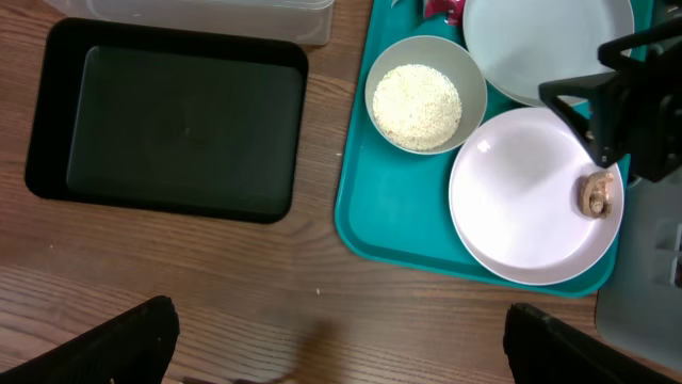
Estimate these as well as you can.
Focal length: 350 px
Q: camera to the white plate at pixel 529,236 distance pls
Answer in centimeters. Roughly is fine.
A: About 38 cm
Q: How far left or right of the fingertips is the white plate at pixel 529,236? Answer in centimeters. Roughly is fine.
A: Right 20 cm
